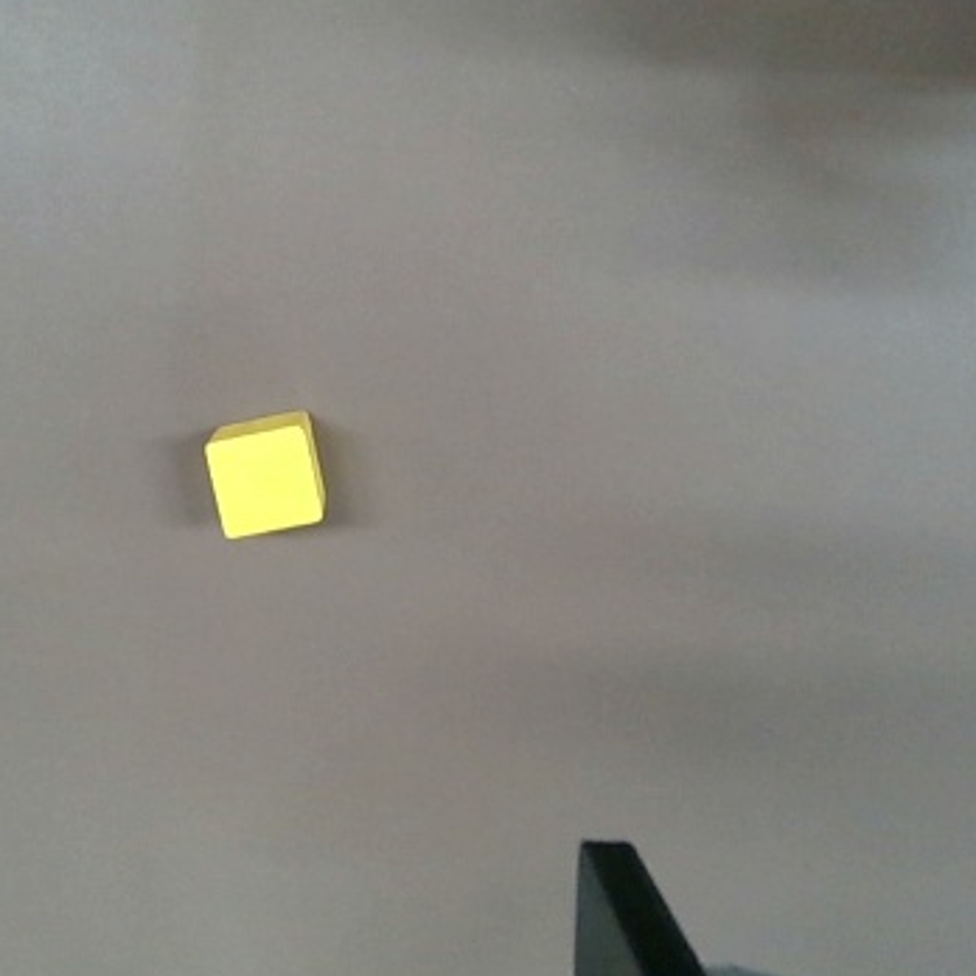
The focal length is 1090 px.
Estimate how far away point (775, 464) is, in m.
0.574
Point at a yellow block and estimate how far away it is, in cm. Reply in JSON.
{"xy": [262, 461], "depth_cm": 52.6}
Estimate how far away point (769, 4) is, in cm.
52.4
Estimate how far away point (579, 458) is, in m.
0.574
